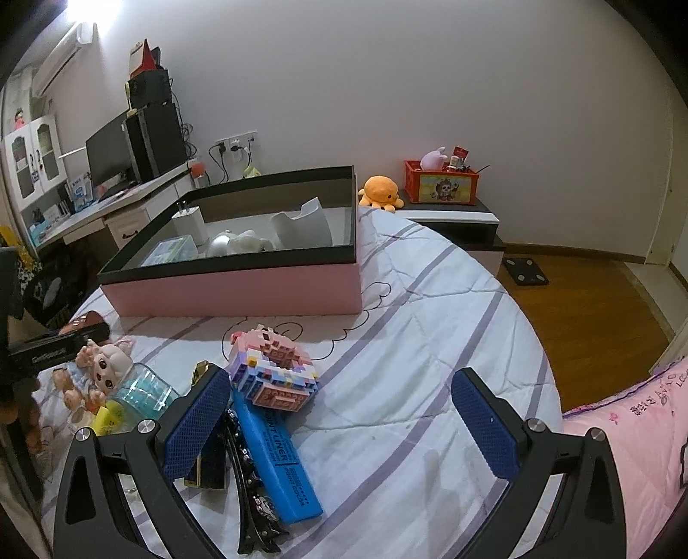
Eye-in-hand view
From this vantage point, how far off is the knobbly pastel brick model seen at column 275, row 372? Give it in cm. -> 12.8 cm
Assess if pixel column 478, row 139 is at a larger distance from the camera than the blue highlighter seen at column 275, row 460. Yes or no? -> Yes
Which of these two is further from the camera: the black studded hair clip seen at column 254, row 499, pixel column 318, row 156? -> Pixel column 318, row 156
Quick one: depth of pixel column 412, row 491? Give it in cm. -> 10.0 cm
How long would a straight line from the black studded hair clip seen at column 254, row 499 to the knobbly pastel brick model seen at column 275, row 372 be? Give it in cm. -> 7.0 cm
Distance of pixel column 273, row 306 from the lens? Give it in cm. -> 20.1 cm
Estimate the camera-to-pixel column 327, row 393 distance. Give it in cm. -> 15.2 cm
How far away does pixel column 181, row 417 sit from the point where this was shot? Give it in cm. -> 6.8 cm
